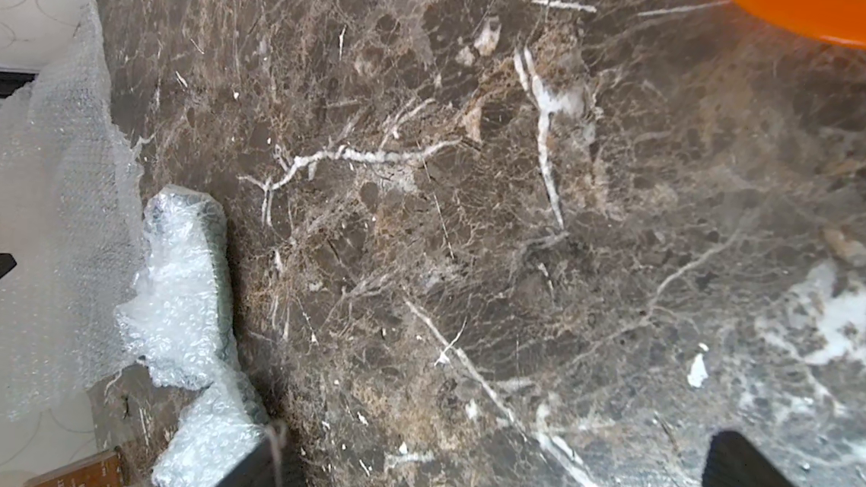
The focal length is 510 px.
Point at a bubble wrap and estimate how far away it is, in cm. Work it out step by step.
Location: (175, 319)
Endpoints: (164, 187), (180, 386)
Size in the image = √((180 - 164)² + (386 - 187)²) = 200 px
Real size ≈ 15.4 cm
Depth = focal length · real size / size in the image = 510 · 15.4 / 200 = 39.3 cm
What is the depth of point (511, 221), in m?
0.222
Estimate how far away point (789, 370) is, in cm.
15.6
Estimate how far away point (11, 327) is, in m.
0.705
